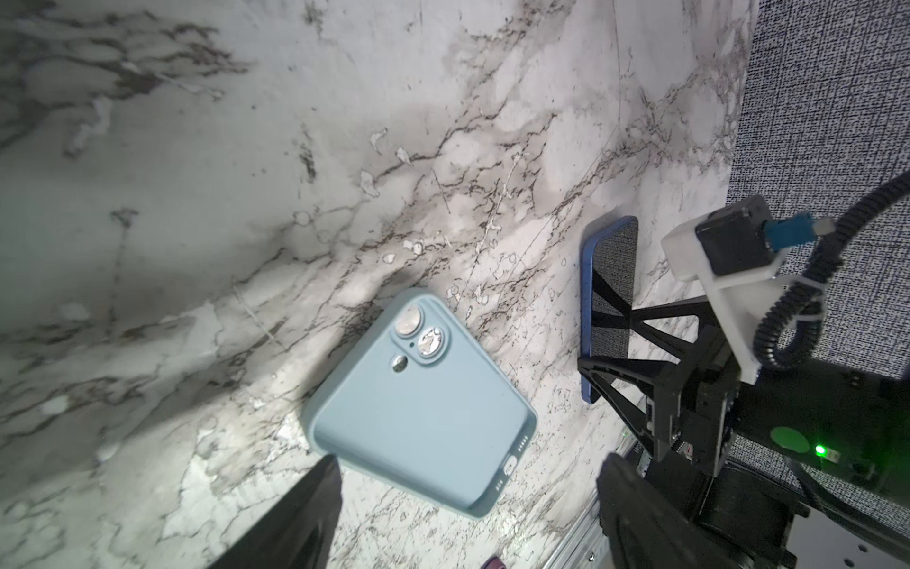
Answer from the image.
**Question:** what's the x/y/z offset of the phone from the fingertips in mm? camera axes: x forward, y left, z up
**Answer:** [151, -110, 62]

